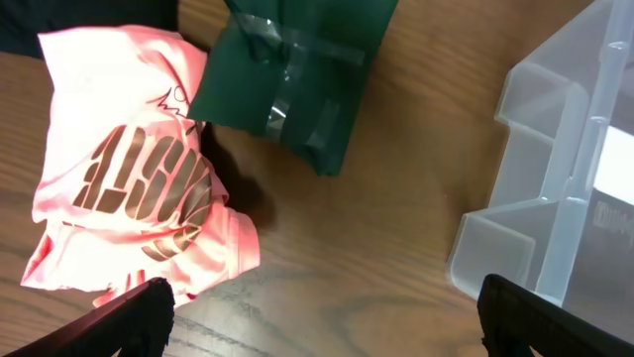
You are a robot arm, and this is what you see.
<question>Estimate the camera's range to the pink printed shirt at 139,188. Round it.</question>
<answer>0.22 metres.</answer>
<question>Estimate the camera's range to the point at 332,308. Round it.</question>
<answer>0.28 metres.</answer>
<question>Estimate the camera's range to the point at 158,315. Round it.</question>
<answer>0.09 metres.</answer>
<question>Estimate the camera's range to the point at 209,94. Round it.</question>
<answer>0.24 metres.</answer>
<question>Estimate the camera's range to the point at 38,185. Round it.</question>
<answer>0.26 metres.</answer>
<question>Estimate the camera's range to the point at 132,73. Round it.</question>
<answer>0.23 metres.</answer>
